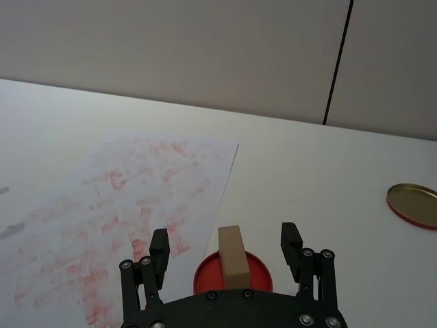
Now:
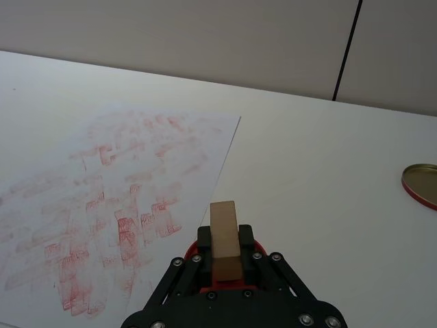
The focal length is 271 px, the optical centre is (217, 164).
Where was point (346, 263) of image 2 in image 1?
[338, 276]
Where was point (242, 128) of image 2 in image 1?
[241, 153]
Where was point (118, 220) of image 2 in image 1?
[132, 242]
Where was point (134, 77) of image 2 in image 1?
[138, 104]
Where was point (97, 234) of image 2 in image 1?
[114, 255]
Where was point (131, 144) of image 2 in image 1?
[140, 170]
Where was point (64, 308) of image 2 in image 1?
[89, 323]
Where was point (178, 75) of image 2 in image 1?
[179, 102]
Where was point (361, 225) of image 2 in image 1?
[351, 241]
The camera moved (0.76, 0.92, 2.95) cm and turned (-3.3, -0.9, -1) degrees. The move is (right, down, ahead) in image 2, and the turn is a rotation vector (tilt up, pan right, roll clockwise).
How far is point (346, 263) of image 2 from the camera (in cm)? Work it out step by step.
Same point in image 1: (338, 276)
Lens distortion: small
Without the rotation = (338, 276) rotated by (3.3, 0.9, 1) degrees = (339, 261)
Parallax in x = 339 - 346 = -7 px, too small to triangulate
Estimated depth ≈ 21.0 cm
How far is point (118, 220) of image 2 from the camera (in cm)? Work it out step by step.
Same point in image 1: (132, 242)
Lens distortion: small
Without the rotation = (132, 242) rotated by (3.3, 0.9, 1) degrees = (137, 224)
Parallax in x = 137 - 118 = 19 px
Pixels from centre = 137 - 217 = -80 px
Depth = (focal length × move right - pixels from centre × move ahead) / parallax = (271 × 0.76 - (-80) × 2.95) / 19 = (205.96 - (-236)) / 19 = 441.96 / 19 = 23.3 cm
